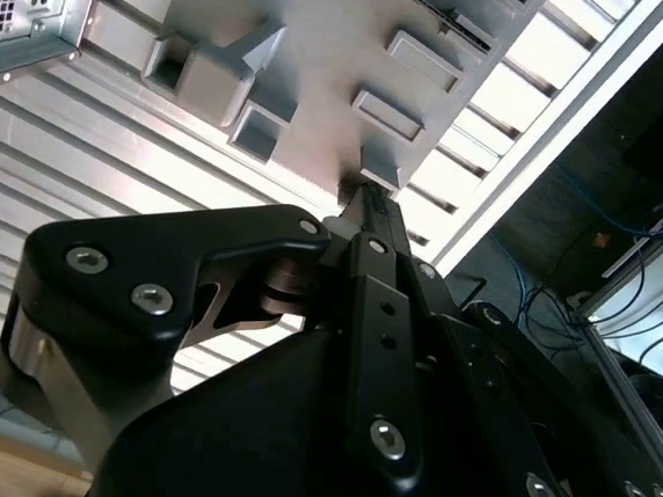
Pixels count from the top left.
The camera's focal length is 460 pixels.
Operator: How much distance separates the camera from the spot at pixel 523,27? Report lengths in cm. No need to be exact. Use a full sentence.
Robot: In this image, the depth of the spot at pixel 523,27 is roughly 31 cm.
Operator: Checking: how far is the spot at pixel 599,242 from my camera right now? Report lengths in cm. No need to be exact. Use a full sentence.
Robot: In this image, the depth of the spot at pixel 599,242 is roughly 133 cm.
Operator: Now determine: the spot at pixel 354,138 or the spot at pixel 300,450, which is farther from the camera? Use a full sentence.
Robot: Looking at the spot at pixel 354,138 and the spot at pixel 300,450, the one further back is the spot at pixel 354,138.
